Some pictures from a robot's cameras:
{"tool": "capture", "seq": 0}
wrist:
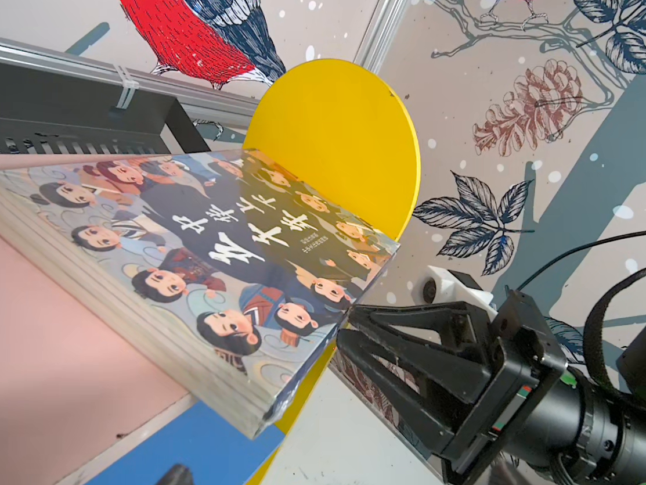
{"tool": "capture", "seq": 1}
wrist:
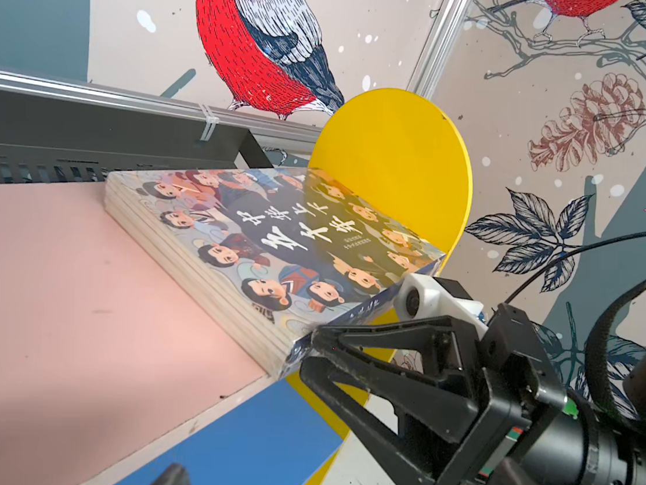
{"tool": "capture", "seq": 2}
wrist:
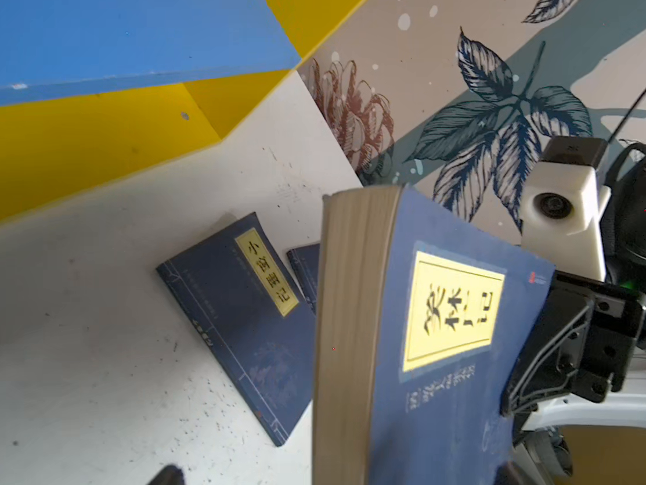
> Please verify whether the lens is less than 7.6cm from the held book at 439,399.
no
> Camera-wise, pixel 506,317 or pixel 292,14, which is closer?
pixel 506,317
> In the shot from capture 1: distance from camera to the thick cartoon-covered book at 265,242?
26.4cm
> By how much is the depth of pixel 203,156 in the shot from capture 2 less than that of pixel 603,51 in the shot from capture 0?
9.9cm
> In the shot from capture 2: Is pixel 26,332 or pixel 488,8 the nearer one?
pixel 26,332
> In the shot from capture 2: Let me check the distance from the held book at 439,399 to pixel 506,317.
7.0cm
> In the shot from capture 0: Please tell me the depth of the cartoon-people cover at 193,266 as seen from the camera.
20.5cm
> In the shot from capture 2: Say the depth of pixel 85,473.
24.3cm
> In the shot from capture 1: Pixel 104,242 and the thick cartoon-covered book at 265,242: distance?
9.7cm
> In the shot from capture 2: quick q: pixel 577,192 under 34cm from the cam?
yes
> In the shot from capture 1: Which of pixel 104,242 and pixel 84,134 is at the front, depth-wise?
pixel 104,242
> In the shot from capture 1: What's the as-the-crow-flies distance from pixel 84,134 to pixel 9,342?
31.6cm
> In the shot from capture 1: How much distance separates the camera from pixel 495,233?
71.9cm
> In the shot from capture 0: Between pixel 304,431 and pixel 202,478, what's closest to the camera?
pixel 202,478
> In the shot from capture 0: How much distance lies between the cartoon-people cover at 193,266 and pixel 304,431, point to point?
57.2cm
